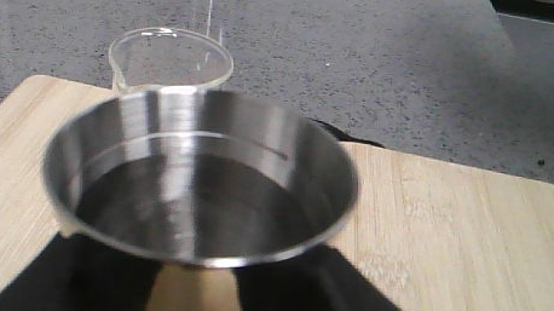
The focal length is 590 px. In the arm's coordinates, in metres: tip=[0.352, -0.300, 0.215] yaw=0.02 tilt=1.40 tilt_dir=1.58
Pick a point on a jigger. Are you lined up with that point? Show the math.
Jigger: at (203, 180)
Where the gripper would land if it went straight down: (189, 251)
Error right in the picture ≈ 0.001 m
Error up in the picture ≈ 0.005 m
Picture right, in the arm's axes = (cos(yaw), sin(yaw)) = (cos(0.02), sin(0.02)) = (1.000, 0.020)
Picture up, in the arm's axes = (-sin(yaw), cos(yaw)) = (-0.020, 1.000)
Move = error right · picture right + error up · picture up = 0.001 · (1.000, 0.020) + 0.005 · (-0.020, 1.000) = (0.001, 0.005) m
Goal = tip + move = (0.352, -0.300) + (0.001, 0.005) = (0.353, -0.295) m
Distance to move = √(0.001² + 0.005²) = 0.005 m
Lined up (within 0.02 m)? 0.005 < 0.02, so yes
